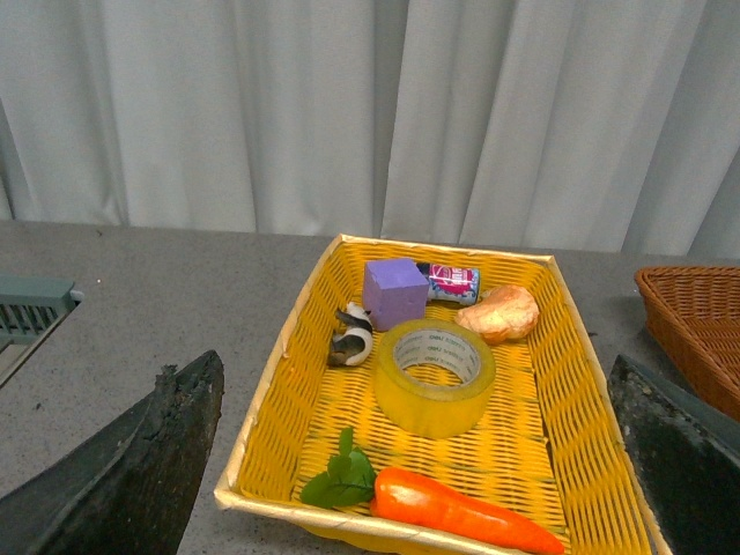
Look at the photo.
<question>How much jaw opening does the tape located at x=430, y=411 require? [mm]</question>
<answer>103 millimeters.</answer>
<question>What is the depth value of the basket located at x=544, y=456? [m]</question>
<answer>0.404 meters.</answer>
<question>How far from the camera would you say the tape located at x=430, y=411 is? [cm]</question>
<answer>39.6 centimeters.</answer>
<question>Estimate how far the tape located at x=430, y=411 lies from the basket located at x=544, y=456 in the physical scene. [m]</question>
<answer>0.110 meters.</answer>
